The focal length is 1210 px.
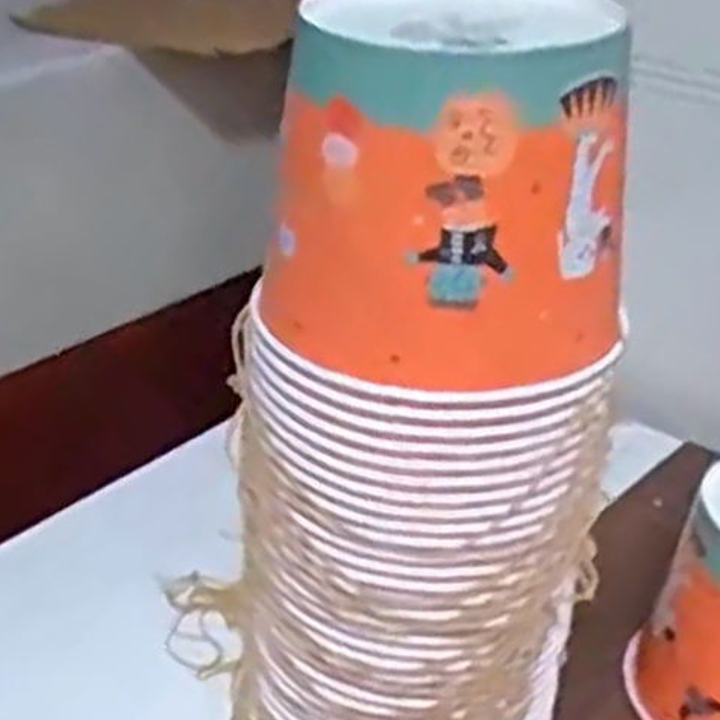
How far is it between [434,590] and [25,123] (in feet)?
2.23

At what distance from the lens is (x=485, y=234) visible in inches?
18.96

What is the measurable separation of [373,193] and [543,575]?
0.20m

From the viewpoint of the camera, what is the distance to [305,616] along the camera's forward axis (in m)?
0.58

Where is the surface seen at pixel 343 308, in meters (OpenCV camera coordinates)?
(-0.008, -0.021, 0.515)

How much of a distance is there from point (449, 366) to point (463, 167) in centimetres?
8.1

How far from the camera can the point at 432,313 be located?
0.49 meters

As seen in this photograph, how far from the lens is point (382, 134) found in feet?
1.59

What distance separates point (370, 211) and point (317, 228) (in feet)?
0.10

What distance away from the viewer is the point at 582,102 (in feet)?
1.57

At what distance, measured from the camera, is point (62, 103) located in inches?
42.56

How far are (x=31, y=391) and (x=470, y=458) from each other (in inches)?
26.33

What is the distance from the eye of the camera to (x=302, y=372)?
52.5cm

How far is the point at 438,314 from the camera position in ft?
1.62

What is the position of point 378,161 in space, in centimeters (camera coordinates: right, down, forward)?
(0.6, -7.7, 48.8)

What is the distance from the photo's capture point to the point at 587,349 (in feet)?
1.74

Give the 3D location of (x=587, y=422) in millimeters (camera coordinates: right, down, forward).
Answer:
(96, 28, 536)

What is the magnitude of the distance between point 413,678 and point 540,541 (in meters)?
0.09
